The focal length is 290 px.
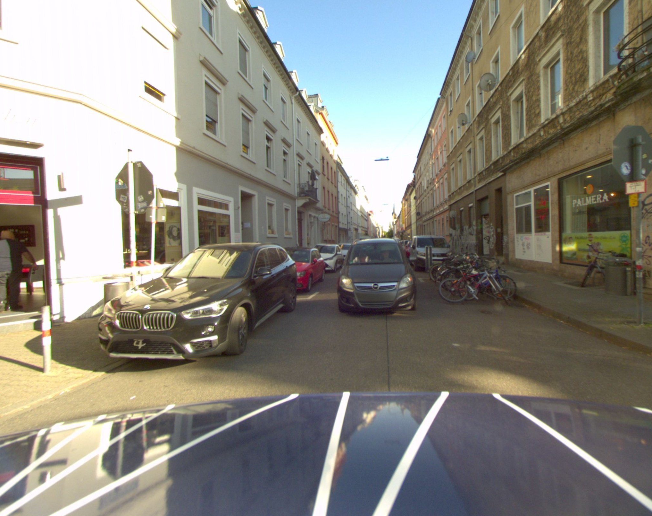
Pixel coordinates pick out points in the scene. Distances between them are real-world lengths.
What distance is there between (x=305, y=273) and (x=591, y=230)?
36.3 ft

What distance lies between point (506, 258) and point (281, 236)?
39.7ft

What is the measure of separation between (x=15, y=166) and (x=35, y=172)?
275mm

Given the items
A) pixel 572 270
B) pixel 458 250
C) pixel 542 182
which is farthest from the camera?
pixel 458 250

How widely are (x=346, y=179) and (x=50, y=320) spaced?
140 feet

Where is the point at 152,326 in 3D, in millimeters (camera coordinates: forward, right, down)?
(3668, -2053, 806)

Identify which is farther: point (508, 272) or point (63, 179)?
point (508, 272)

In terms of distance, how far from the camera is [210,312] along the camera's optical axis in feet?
13.1

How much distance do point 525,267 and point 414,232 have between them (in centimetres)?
5223

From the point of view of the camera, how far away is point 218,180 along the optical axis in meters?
11.1

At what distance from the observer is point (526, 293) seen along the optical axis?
7989mm

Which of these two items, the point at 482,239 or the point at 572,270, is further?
the point at 482,239

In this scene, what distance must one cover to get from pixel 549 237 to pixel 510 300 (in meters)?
4.08

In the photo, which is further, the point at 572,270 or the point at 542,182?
the point at 542,182

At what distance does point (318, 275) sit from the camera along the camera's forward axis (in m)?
10.8

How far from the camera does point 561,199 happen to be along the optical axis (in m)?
8.84

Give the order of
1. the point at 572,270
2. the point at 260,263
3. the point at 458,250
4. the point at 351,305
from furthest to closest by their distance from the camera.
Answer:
the point at 458,250, the point at 572,270, the point at 260,263, the point at 351,305

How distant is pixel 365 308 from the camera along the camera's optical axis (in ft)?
18.7

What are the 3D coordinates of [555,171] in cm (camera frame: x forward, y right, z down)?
(898, 754, -283)

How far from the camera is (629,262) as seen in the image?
609 cm

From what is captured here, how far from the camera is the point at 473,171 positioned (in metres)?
18.1

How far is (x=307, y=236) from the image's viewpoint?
22.9 meters

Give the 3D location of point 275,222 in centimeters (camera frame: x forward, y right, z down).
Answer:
(1668, -284, -204)
